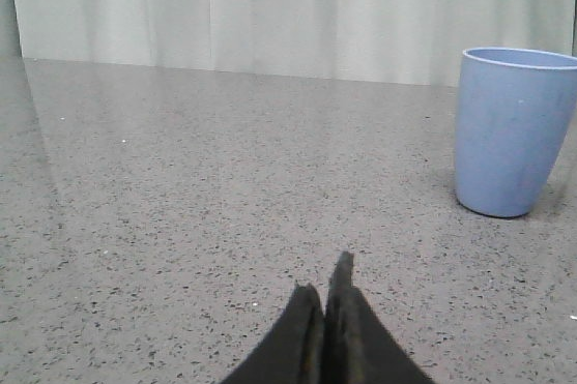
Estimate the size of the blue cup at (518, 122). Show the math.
Physical size ≈ 12.2 cm
Edges: (509, 217), (526, 48)
Apparent size = √((526 - 509)² + (217 - 48)²) = 170 px
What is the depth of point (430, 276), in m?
0.285
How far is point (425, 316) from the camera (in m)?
0.252
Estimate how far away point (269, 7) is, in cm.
72.3
